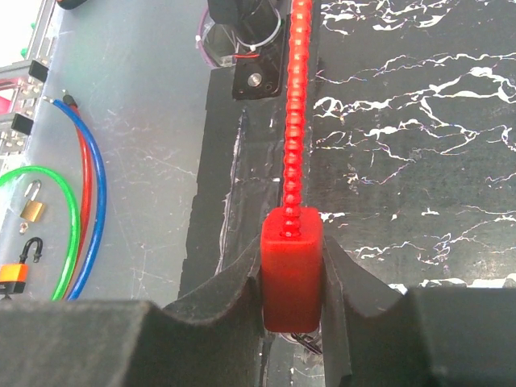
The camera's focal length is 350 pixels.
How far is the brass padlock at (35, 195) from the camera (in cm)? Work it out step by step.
Actual size ≈ 6.9 cm
Edges: (30, 221), (38, 181)
Size in pixels = √((38 - 30)² + (221 - 181)²) = 41 px
Distance from the camera = focal length × actual size / size in pixels = 350 × 6.9 / 41 = 58.9 cm
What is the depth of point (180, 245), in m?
0.441
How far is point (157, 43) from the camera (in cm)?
55.9
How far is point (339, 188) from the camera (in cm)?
38.7
